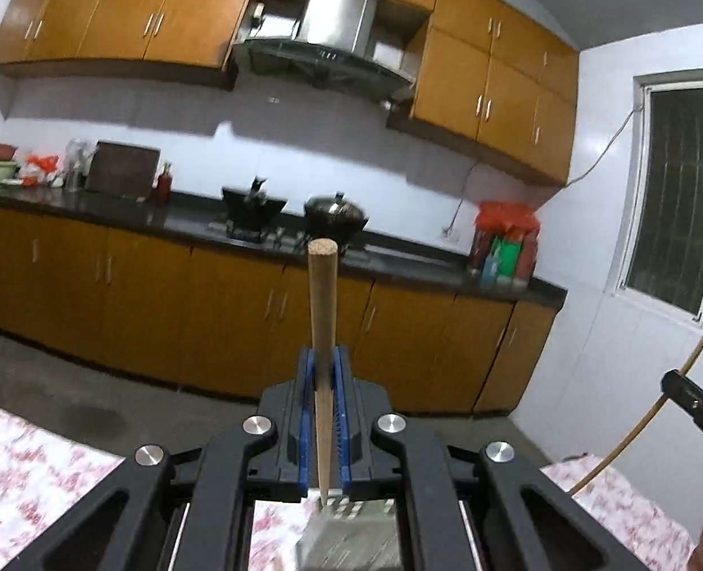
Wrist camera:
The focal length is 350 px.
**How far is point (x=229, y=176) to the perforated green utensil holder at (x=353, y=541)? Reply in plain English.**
They're about 1.81 meters apart.

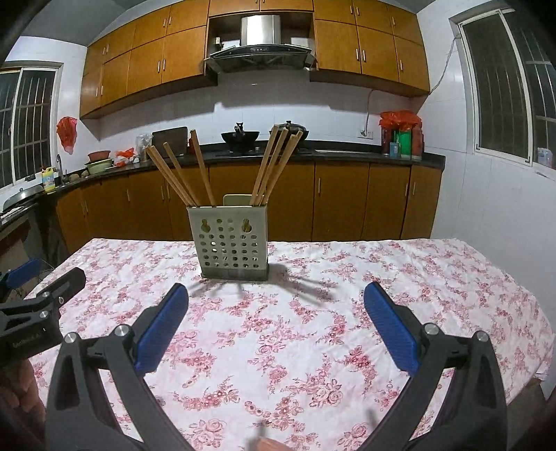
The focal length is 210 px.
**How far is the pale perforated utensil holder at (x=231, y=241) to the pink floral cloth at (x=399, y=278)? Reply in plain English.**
They're about 0.33 meters apart.

